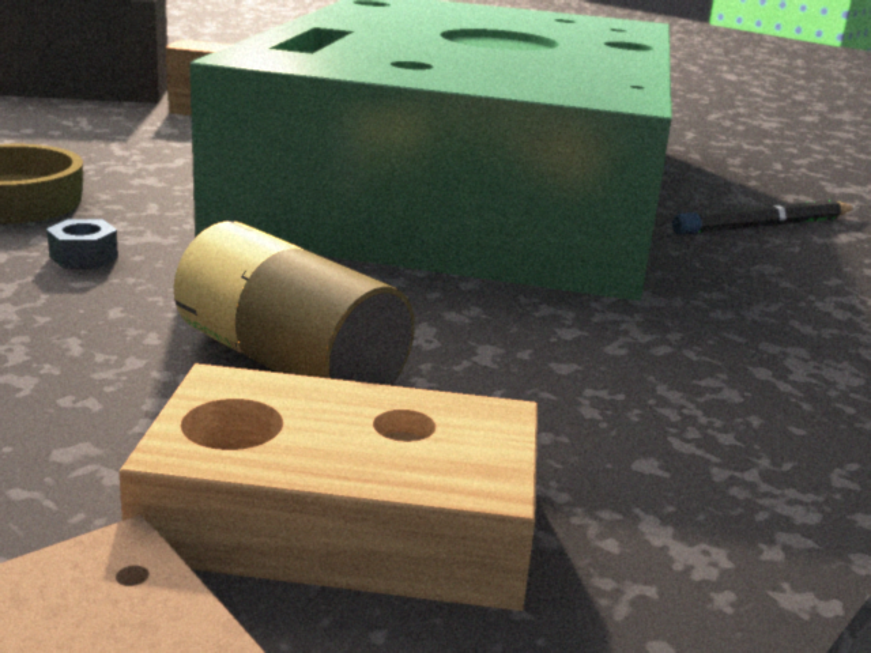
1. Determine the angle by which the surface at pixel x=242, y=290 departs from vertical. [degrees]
32°
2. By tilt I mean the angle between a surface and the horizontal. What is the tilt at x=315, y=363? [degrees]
89°
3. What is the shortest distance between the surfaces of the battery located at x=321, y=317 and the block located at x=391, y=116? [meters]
0.053m
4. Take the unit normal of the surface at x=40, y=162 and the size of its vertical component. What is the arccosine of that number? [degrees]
86°
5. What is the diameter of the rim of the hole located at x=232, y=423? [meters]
0.021m
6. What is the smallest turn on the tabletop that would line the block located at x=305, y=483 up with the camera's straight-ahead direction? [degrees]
86°
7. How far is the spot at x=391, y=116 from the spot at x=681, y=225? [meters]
0.135m
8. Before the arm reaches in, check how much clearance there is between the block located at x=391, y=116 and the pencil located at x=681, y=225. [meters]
0.010m
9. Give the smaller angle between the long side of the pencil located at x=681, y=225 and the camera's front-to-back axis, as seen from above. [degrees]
63°
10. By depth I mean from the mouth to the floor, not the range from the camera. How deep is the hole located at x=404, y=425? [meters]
0.006m
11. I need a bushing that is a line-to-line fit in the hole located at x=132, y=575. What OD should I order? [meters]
0.006m
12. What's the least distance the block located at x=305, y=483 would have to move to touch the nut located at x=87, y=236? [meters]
0.115m
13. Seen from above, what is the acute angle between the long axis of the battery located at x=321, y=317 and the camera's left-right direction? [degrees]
41°
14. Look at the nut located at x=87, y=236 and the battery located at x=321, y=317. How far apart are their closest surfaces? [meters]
0.060m
